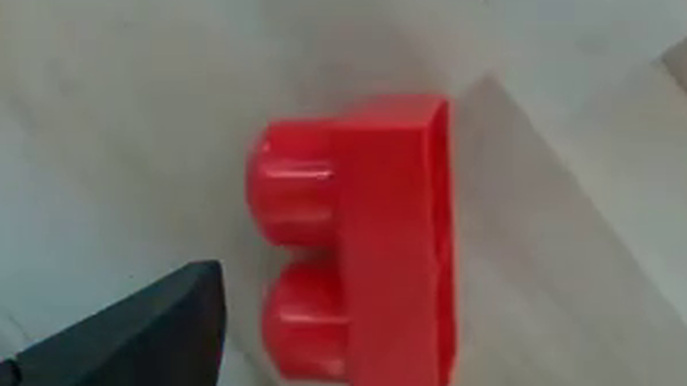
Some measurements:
- What's the camera depth reading for the small red brick at [361, 260]? Use a full sentence.
- Relative to the camera, the small red brick at [361, 260] sits at a depth of 14.3 centimeters.
- Pick the nearer of the spot at [511, 364] and the spot at [428, 143]. Use a full sentence.
- Measured from the camera, the closer of the spot at [511, 364] and the spot at [428, 143] is the spot at [428, 143].
- Tell me: the spot at [26, 276] or the spot at [357, 354], which is nearer the camera? Use a full sentence.
- The spot at [26, 276] and the spot at [357, 354] differ in depth, and the closer of them is the spot at [357, 354].
- From this vantage point, how far off is the spot at [564, 251]? Use a full sentence.
- In camera coordinates, the spot at [564, 251] has a depth of 17.0 centimeters.
- Let me know the depth of the spot at [233, 235]. Use a full sentence.
- The distance between the lens and the spot at [233, 235] is 17.9 centimeters.
- From this vantage point, how far off is the spot at [474, 164]? Use a full sentence.
- The camera is separated from the spot at [474, 164] by 16.7 centimeters.
